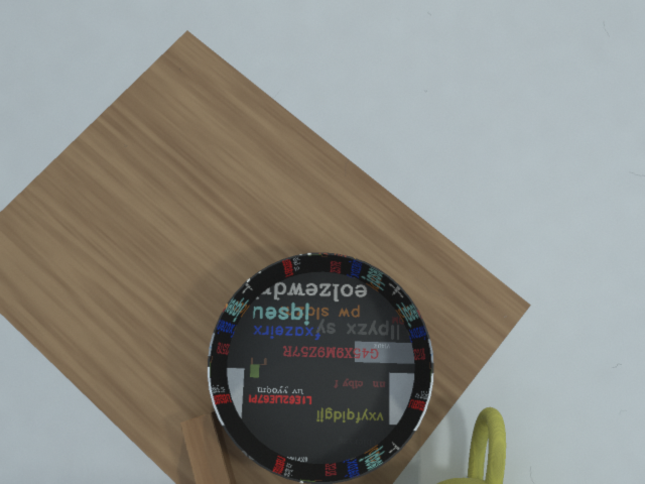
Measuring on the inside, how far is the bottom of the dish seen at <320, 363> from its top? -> About 4 cm.
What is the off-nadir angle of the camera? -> About 13 deg.
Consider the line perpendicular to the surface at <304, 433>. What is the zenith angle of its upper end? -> About 0 deg.
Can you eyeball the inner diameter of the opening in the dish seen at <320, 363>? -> About 14 cm.
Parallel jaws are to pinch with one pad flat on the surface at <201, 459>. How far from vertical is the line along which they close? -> About 0 deg.
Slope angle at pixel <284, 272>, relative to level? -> About 82 deg.
